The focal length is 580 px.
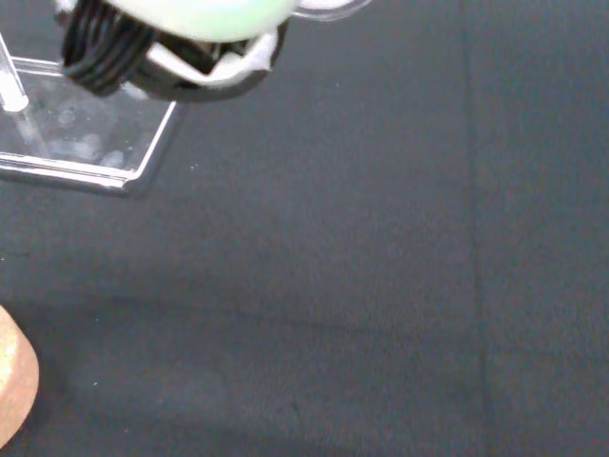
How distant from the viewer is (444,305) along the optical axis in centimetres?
31.2

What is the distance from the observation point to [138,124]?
15.28 inches

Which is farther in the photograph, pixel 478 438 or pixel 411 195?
pixel 411 195

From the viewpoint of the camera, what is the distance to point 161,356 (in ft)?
0.942

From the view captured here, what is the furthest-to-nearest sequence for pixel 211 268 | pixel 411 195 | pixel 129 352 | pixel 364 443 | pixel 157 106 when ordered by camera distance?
pixel 157 106
pixel 411 195
pixel 211 268
pixel 129 352
pixel 364 443

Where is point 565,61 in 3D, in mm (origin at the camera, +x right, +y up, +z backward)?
(199, 130, -452)

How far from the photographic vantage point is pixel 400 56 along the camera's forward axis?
448 millimetres

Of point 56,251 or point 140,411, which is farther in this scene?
point 56,251

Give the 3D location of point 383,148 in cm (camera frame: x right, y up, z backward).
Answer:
(5.0, 5.4, -38.5)

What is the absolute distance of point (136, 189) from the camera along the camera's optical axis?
13.92 inches

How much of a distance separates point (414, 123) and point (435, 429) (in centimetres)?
21.2

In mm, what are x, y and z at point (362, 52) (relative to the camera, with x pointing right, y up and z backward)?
(42, 136, -449)

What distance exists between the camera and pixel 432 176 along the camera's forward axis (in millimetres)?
370

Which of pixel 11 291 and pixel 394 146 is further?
pixel 394 146

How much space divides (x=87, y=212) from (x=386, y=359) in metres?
0.191

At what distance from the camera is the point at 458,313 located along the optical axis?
0.309 metres

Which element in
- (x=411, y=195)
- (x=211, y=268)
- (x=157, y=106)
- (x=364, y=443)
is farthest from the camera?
(x=157, y=106)

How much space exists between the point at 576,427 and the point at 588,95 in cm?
25.7

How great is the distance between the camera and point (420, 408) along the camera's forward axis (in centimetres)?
27.6

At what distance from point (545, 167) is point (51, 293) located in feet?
1.005

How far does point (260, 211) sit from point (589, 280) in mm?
190

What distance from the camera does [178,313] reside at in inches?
11.89
